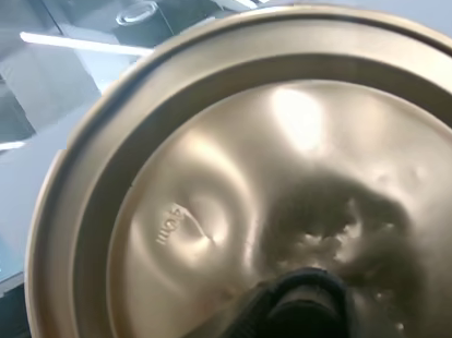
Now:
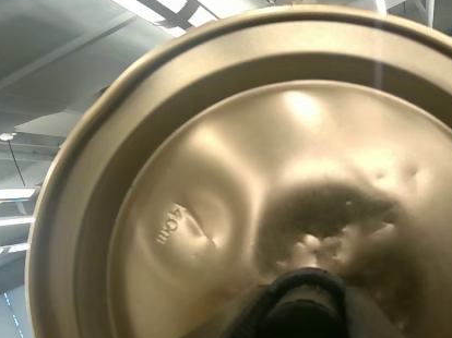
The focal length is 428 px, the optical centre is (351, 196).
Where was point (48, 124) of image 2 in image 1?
out of view
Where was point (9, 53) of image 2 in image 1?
out of view
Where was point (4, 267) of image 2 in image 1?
out of view
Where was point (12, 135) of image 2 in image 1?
out of view
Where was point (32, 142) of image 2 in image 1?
out of view
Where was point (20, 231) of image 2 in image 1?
out of view
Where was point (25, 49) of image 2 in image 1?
out of view
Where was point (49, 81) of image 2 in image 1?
out of view
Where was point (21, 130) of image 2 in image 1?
out of view
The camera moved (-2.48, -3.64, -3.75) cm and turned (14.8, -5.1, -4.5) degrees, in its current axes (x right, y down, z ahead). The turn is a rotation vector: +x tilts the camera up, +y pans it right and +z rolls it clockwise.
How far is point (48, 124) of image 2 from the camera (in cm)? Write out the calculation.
Match in image 1: out of view, so can't triangulate
Depth: about 395.2 cm
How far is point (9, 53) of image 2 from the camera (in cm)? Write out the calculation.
Match in image 1: out of view, so can't triangulate
Depth: about 286.2 cm
